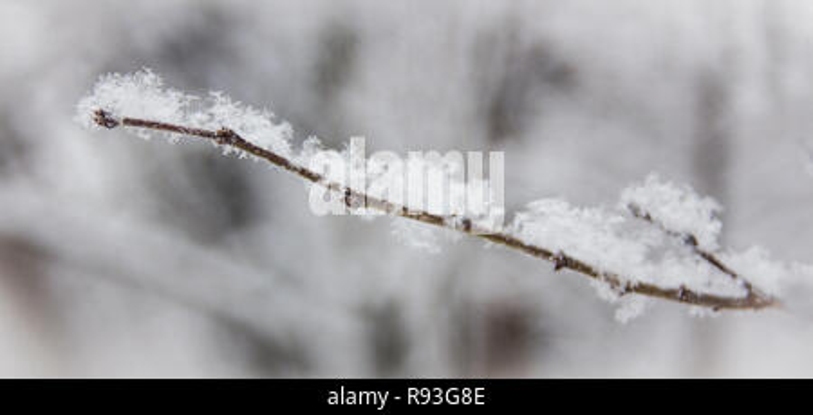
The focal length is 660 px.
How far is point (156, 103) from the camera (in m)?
0.101
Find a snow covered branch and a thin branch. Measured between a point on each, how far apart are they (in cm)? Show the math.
Snow covered branch: pixel (550, 228), depth ≈ 10.0 cm
Thin branch: pixel (436, 219), depth ≈ 8.9 cm
Offset across the image ≈ 1.8 cm
Depth offset = 10.0 - 8.9 = 1.1 cm
Total distance = √(offset across the image² + depth offset²) = √(1.8² + 1.1²) = 2.1 cm
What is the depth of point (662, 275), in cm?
9.8
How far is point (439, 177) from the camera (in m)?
0.103
